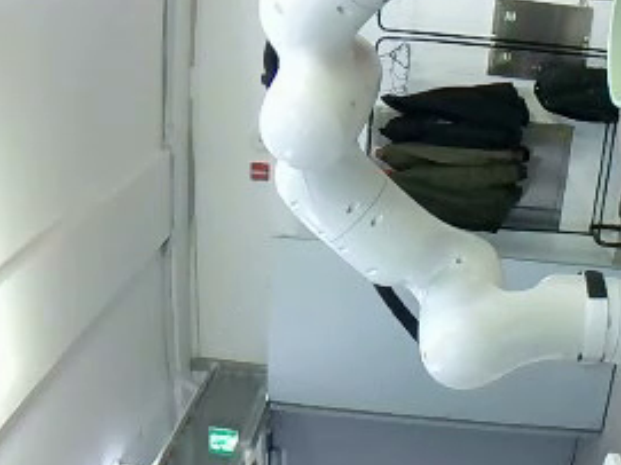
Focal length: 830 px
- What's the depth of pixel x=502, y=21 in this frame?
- 422.1 cm
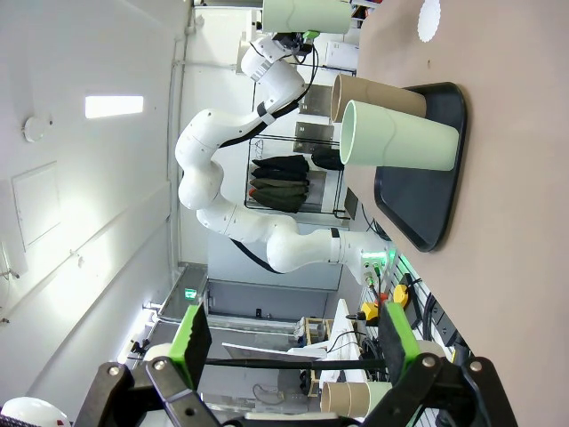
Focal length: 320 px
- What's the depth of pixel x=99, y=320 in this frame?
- 266.0 cm
